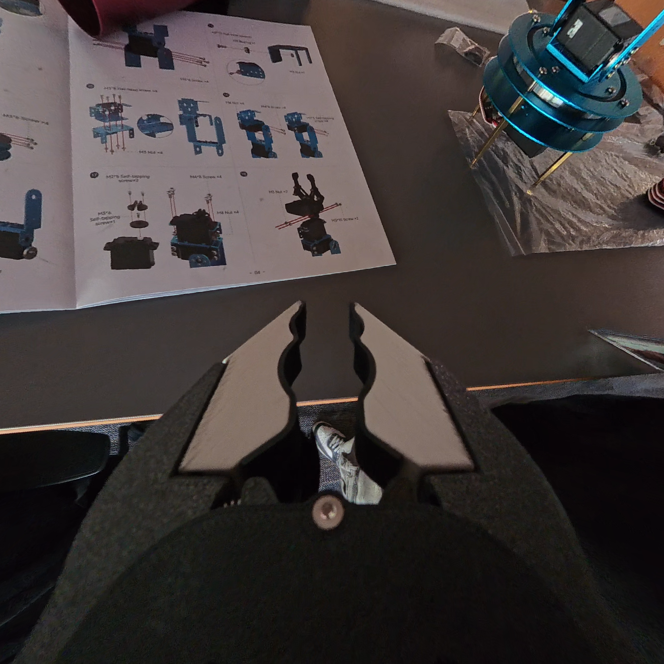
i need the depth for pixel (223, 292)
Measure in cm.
18.4 centimeters.

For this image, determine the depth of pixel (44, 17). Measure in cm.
21.6 centimeters.

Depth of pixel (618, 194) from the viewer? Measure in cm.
30.2 centimeters.

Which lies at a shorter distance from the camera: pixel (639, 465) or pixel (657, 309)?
Pixel (639, 465).

